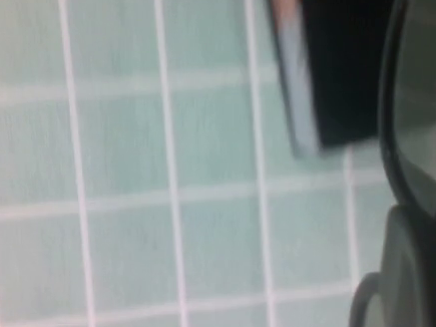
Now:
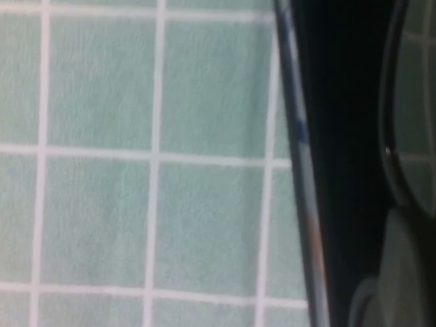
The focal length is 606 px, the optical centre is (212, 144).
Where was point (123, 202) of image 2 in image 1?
[135, 24]
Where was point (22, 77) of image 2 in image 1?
out of view
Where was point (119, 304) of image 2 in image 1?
[143, 108]
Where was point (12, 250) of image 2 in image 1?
[48, 74]
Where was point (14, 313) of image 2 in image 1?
[56, 127]
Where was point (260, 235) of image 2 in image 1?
[247, 37]
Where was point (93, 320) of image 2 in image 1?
[124, 124]
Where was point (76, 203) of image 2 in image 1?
[97, 29]
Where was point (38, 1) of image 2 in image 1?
out of view
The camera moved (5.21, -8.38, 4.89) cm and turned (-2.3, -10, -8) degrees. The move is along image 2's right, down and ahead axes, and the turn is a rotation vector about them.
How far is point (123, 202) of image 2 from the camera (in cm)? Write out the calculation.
In image 1: (135, 24)
Lens distortion: small
With the camera's turn undone = (135, 24) rotated by (2.3, 10, 8) degrees = (260, -3)
Disparity in y = -3 - 202 = -205 px
Pixels from centre = -3 - 144 = -147 px
Depth = (focal length · move down - pixels from centre · move ahead) / disparity = (606 · (-8.38) - (-147) · 4.89) / (-205) = (-5078.28 - (-718.83)) / (-205) = -4359.45 / (-205) = 21.3 cm
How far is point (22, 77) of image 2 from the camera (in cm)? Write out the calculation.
In image 1: out of view, so can't triangulate
Estimated depth ≈ 21.2 cm
